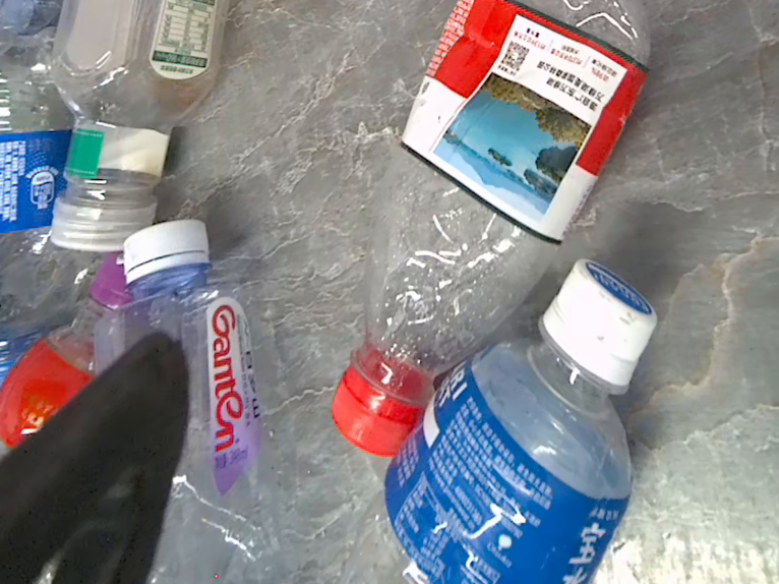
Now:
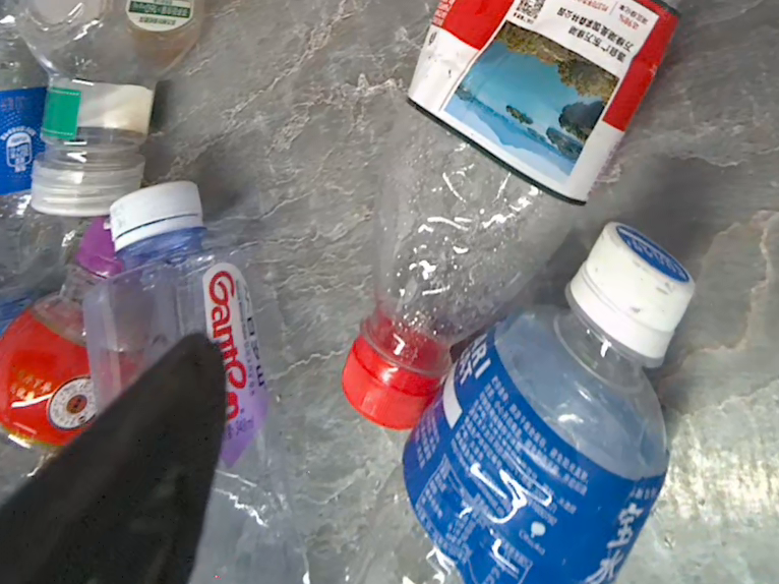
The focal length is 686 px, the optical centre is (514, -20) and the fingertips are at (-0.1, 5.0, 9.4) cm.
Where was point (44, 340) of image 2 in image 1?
[55, 369]
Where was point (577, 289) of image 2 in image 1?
[549, 320]
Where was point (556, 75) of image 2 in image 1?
[534, 122]
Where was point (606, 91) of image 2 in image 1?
[579, 137]
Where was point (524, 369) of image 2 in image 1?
[497, 392]
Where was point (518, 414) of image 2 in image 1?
[490, 431]
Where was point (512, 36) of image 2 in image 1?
[496, 86]
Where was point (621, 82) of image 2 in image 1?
[593, 129]
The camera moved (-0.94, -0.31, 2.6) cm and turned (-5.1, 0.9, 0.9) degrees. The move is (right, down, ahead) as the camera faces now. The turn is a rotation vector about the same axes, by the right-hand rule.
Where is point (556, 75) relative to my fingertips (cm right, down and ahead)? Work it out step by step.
In image 1: (534, 122)
Lens distortion: small
Without the rotation = (534, 122) rotated by (5.1, -0.9, -0.9) degrees = (525, 59)
Shift in x = 525 − 556 = -31 px
Pixels from centre = 525 − 514 = 11 px
Depth = (focal length × move right − pixels from centre × move ahead) / shift = (686 × (-0.94) − 11 × 2.6) / (-31) = (-644.84 − 28.6) / (-31) = -673.44 / (-31) = 21.7 cm
Right of the camera ≈ 1.3 cm
Down from the camera ≈ 2.8 cm
From the fingertips = (right, down, depth) − fingertips = (1.3, 2.8, 21.7) − (-0.1, 5.0, 9.4) = (1.4, -2.2, 12.3) cm
Between the fingers? no
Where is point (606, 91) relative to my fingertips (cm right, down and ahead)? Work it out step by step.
In image 1: (579, 137)
Lens distortion: small
Without the rotation = (579, 137) rotated by (5.1, -0.9, -0.9) degrees = (569, 73)
Shift in x = 569 − 606 = -37 px
Pixels from centre = 569 − 514 = 55 px
Depth = (focal length × move right − pixels from centre × move ahead) / shift = (686 × (-0.94) − 55 × 2.6) / (-37) = (-644.84 − 143) / (-37) = -787.84 / (-37) = 21.3 cm
Right of the camera ≈ 2.9 cm
Down from the camera ≈ 3.2 cm
From the fingertips = (right, down, depth) − fingertips = (2.9, 3.2, 21.3) − (-0.1, 5.0, 9.4) = (3.0, -1.8, 11.9) cm
Between the fingers? no
